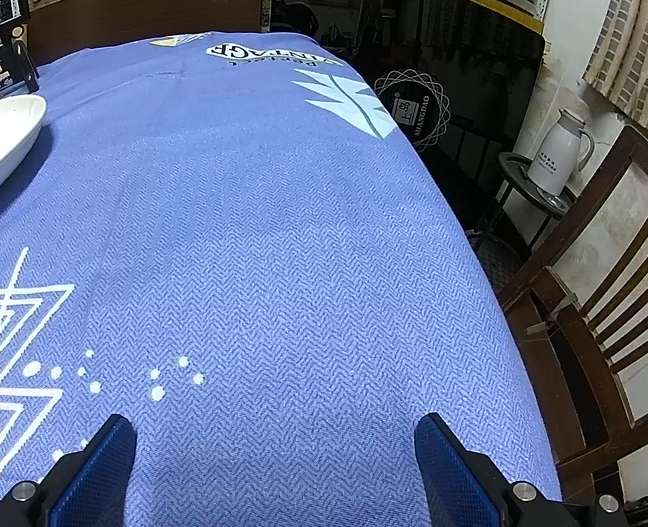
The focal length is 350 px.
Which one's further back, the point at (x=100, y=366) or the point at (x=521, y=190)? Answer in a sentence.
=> In this photo, of the point at (x=100, y=366) and the point at (x=521, y=190), the more distant one is the point at (x=521, y=190).
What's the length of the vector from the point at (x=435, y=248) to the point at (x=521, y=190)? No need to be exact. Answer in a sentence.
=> The actual distance between the point at (x=435, y=248) and the point at (x=521, y=190) is close to 99 centimeters.
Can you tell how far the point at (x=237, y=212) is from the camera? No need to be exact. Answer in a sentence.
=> Along the camera's viewing axis, the point at (x=237, y=212) is 17 centimeters out.
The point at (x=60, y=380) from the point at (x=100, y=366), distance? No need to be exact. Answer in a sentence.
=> The estimated distance from the point at (x=100, y=366) to the point at (x=60, y=380) is 2 centimeters.
